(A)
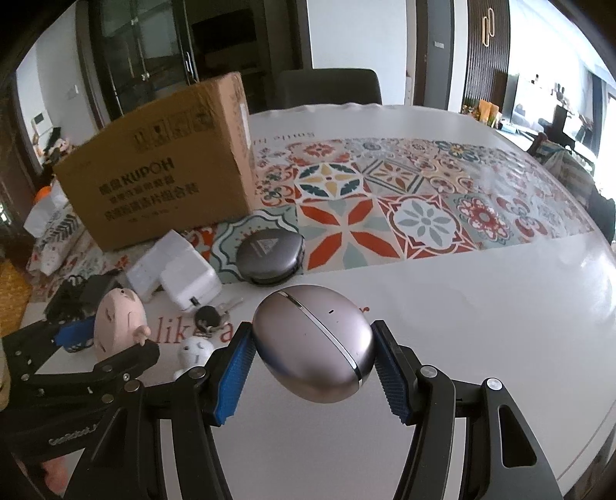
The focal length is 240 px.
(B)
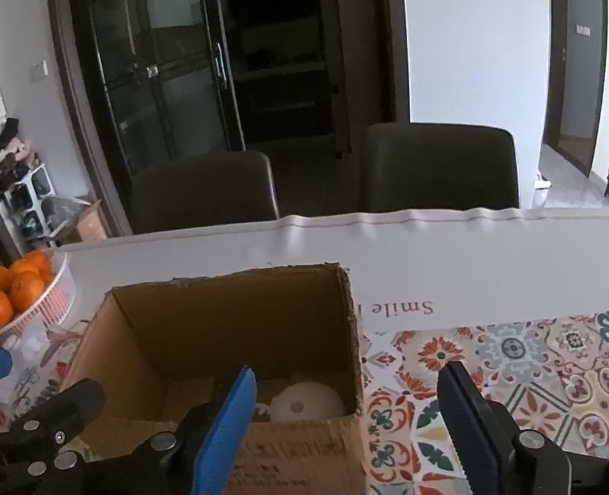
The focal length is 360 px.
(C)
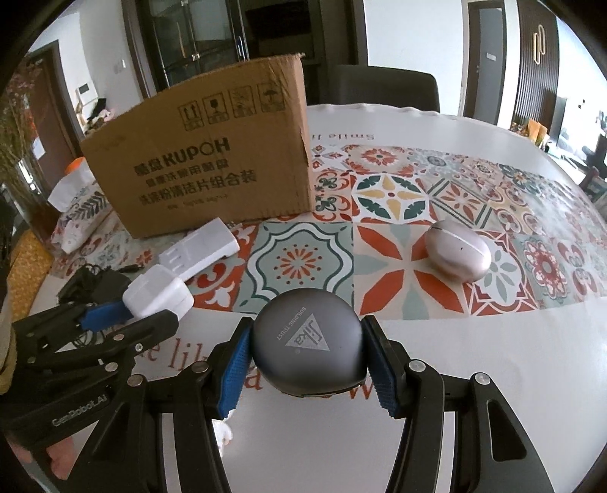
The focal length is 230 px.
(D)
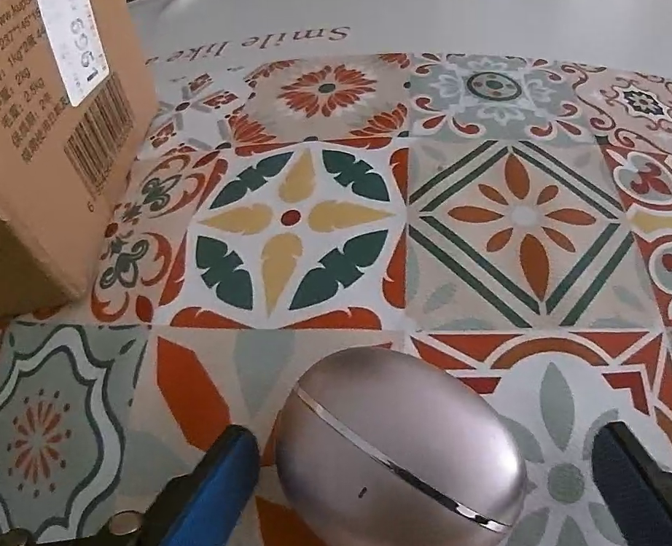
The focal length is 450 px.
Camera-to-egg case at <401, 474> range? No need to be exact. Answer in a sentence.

The egg case at <401, 474> sits 9 cm from the camera.

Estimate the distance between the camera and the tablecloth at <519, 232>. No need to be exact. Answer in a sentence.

The distance between the lens and the tablecloth at <519, 232> is 16 cm.

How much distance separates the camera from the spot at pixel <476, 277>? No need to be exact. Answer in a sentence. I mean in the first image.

The estimated depth of the spot at pixel <476, 277> from the camera is 18 cm.

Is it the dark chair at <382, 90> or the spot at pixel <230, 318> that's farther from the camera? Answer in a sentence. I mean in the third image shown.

Between the spot at pixel <230, 318> and the dark chair at <382, 90>, the one that lies farther from the camera is the dark chair at <382, 90>.

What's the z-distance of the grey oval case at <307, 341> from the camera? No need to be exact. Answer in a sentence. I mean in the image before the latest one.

Measured from the camera, the grey oval case at <307, 341> is 9 cm away.

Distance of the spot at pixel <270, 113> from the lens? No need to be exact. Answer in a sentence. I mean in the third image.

Along the camera's viewing axis, the spot at pixel <270, 113> is 14 cm out.

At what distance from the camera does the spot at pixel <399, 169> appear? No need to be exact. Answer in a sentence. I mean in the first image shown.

The distance from the camera to the spot at pixel <399, 169> is 30 cm.

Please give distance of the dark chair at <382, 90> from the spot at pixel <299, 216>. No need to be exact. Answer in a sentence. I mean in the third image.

A string stretched from the dark chair at <382, 90> to the spot at pixel <299, 216> would measure 68 cm.

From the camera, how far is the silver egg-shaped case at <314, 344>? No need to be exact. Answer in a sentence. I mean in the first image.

The estimated depth of the silver egg-shaped case at <314, 344> from the camera is 9 cm.

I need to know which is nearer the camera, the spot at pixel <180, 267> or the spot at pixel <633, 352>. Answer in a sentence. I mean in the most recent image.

In the comparison between the spot at pixel <180, 267> and the spot at pixel <633, 352>, the closer to the camera is the spot at pixel <633, 352>.

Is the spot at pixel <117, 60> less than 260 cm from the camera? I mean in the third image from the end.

Yes

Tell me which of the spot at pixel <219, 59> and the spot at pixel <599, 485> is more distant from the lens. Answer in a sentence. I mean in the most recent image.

Depth comparison of the spot at pixel <219, 59> and the spot at pixel <599, 485>: the farther is the spot at pixel <219, 59>.

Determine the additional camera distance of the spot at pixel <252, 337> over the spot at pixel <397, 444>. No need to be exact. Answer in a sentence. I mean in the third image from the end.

The spot at pixel <252, 337> sits deeper in the scene than the spot at pixel <397, 444>, by 6 cm.

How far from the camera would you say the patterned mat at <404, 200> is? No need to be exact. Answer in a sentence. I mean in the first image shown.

Along the camera's viewing axis, the patterned mat at <404, 200> is 26 cm out.

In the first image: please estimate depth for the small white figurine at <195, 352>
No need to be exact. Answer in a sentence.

The depth of the small white figurine at <195, 352> is 14 cm.

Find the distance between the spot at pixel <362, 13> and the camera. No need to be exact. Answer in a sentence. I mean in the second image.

The z-distance from the camera to the spot at pixel <362, 13> is 129 cm.

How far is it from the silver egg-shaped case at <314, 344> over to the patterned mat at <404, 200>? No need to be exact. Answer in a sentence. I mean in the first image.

From the silver egg-shaped case at <314, 344> to the patterned mat at <404, 200> it is 23 cm.

